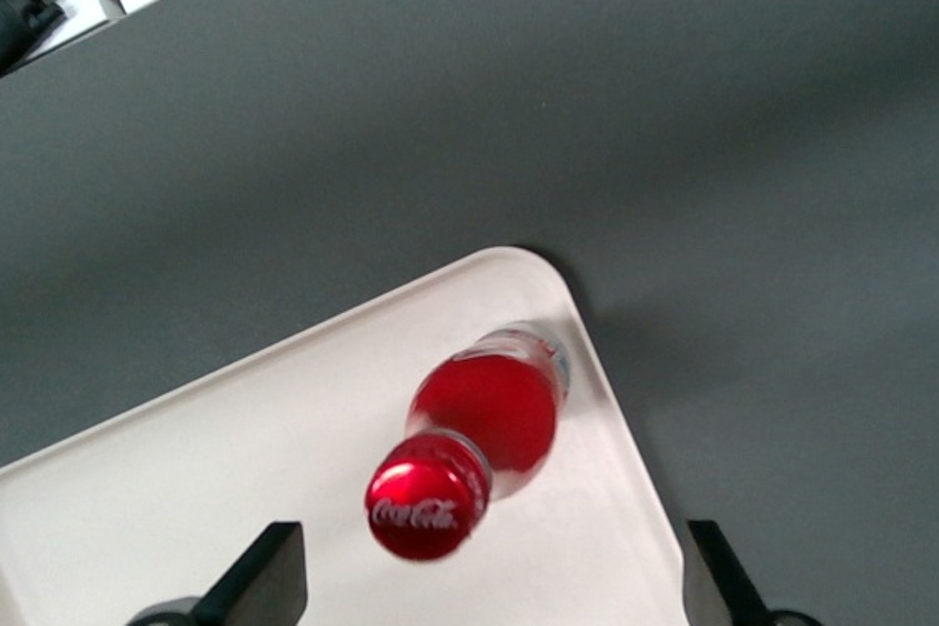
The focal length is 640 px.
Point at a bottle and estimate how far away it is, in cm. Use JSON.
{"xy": [483, 412], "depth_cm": 19.8}
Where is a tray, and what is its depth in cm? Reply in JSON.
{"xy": [555, 611], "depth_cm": 34.3}
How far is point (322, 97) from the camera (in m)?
0.33
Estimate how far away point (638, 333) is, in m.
0.33
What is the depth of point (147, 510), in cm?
35.6
